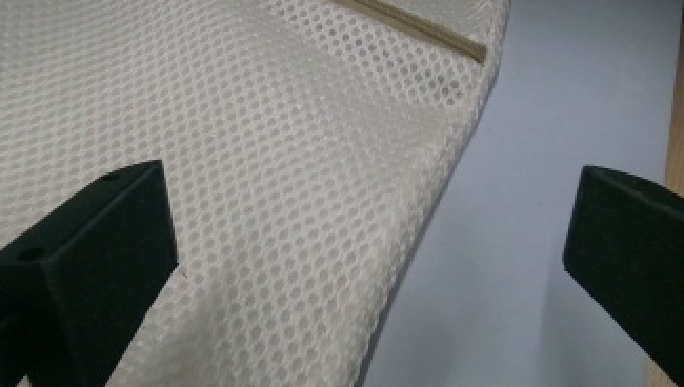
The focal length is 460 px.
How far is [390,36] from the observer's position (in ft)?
0.533

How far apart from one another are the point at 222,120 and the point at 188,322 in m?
0.063

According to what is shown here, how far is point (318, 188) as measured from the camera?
134 mm

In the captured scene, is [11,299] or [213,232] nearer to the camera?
[11,299]

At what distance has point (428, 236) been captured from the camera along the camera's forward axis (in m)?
0.135

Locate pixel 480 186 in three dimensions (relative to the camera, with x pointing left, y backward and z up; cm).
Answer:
(-4.4, -14.5, 0.2)

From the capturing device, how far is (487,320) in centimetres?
12.5

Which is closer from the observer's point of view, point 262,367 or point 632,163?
point 262,367

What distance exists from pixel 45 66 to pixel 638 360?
0.646ft

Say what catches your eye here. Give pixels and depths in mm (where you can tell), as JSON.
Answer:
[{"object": "mat", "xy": [535, 154], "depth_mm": 152}, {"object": "mesh", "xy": [293, 102]}]

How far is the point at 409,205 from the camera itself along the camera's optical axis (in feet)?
0.440

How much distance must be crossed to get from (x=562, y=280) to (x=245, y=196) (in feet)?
0.311

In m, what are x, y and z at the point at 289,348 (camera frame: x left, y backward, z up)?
(0.013, -0.111, -0.038)

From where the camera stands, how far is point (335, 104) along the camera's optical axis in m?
0.149

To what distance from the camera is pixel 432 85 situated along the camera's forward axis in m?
0.156

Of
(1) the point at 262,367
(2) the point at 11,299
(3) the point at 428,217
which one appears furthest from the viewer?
(3) the point at 428,217

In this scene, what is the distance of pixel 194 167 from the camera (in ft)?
0.440

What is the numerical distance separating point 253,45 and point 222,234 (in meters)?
0.071
